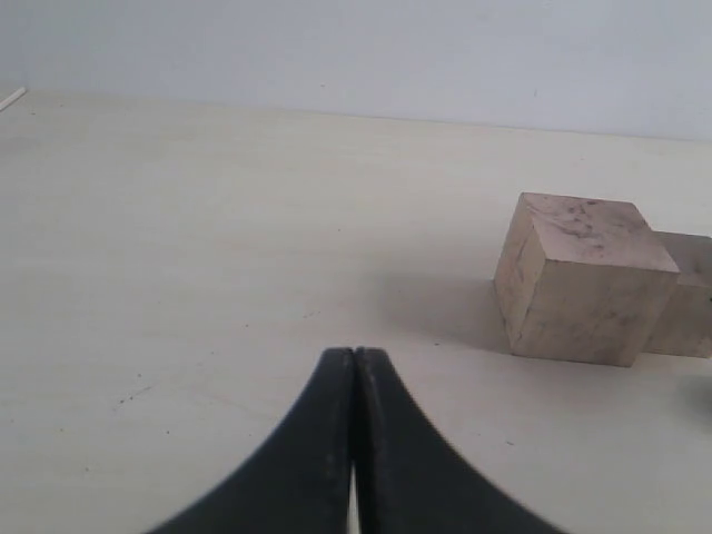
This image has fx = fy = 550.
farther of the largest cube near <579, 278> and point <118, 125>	point <118, 125>
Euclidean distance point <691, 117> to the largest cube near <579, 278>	0.468 m
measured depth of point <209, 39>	0.626 m
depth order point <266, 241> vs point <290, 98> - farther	point <290, 98>
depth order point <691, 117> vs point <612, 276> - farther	point <691, 117>
